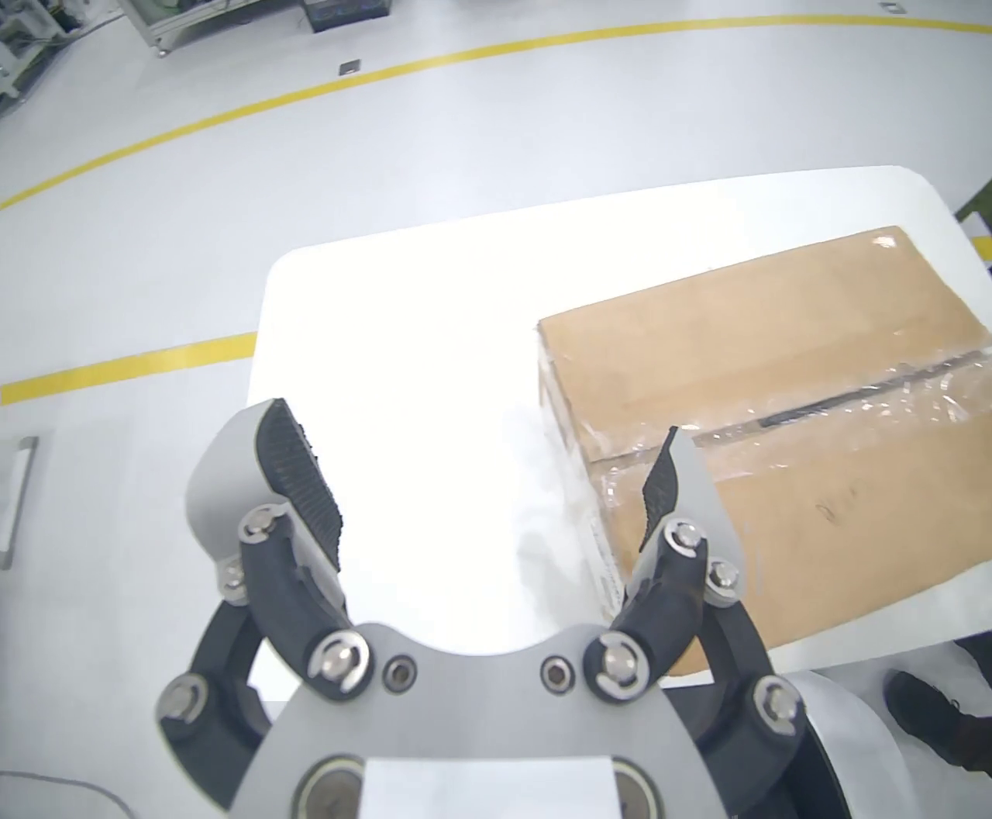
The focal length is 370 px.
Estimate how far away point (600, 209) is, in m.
0.517
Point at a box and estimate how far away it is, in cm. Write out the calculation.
Location: (828, 379)
Opposite edges: (737, 265), (833, 625)
Size in the image = √((833 − 737)² + (625 − 265)²) = 373 px
Actual size ≈ 24.9 cm
Depth = focal length × actual size / size in the image = 370 × 24.9 / 373 = 24.7 cm
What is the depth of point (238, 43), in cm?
206.4
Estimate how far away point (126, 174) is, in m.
1.746
